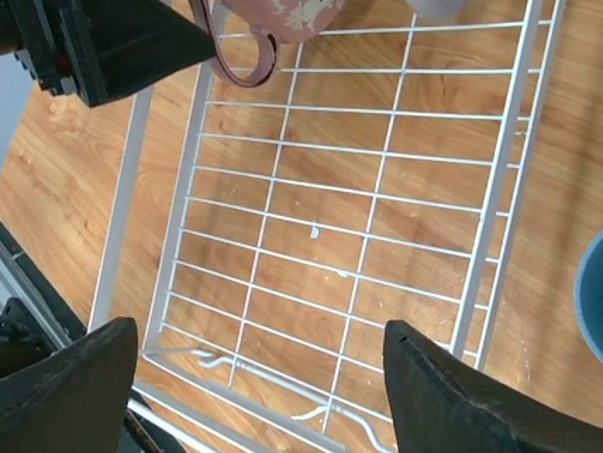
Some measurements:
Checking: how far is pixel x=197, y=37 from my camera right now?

31 cm from the camera.

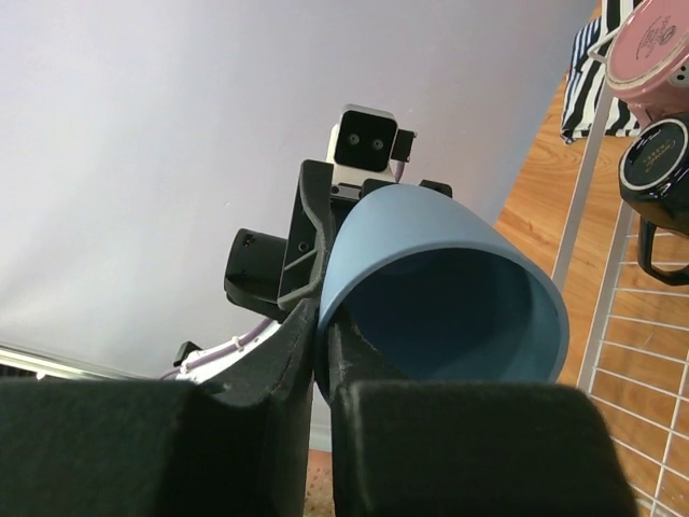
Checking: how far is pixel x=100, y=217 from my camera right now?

78 cm from the camera.

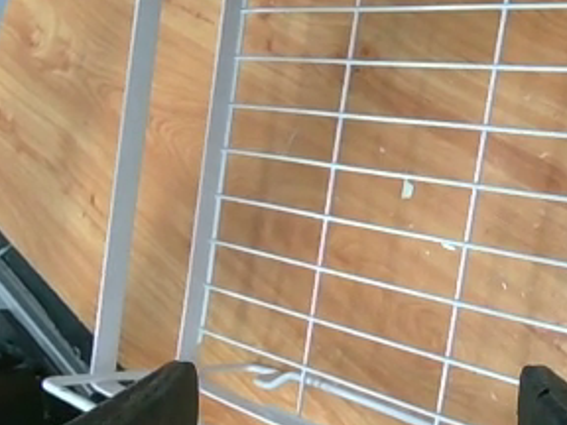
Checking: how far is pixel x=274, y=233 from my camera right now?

48 cm from the camera.

